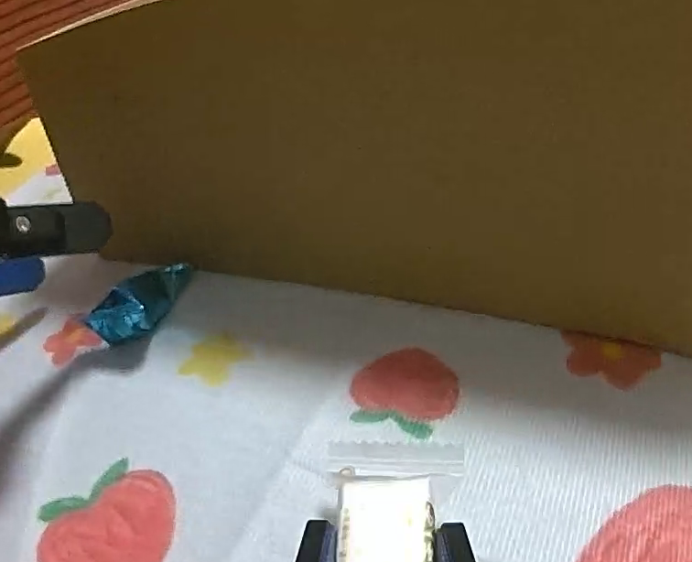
What's the camera's distance to the spot at pixel 658,548, in centimeters? Answer: 11.3 centimetres
Tell which is farther away: the spot at pixel 421,297 or the spot at pixel 481,45. Answer: the spot at pixel 421,297
Distance of the spot at pixel 128,180 from the lens, in centimeters? Answer: 23.1 centimetres
How far is it from the spot at pixel 128,180 over to the spot at pixel 278,478, in centimeters? Answer: 14.8 centimetres
So how far is the spot at pixel 554,532 from the spot at pixel 658,548, in centimeters? Answer: 2.8 centimetres
Of the spot at pixel 278,478 and the spot at pixel 591,3, which sits deeper in the scene? Answer: the spot at pixel 278,478
is the spot at pixel 554,532 closer than 20 centimetres to the camera
Return a boolean. Answer: true
Estimate the distance that separates the spot at pixel 481,45 and the spot at pixel 421,297. I need it in centimeters. Answer: 9.7 centimetres
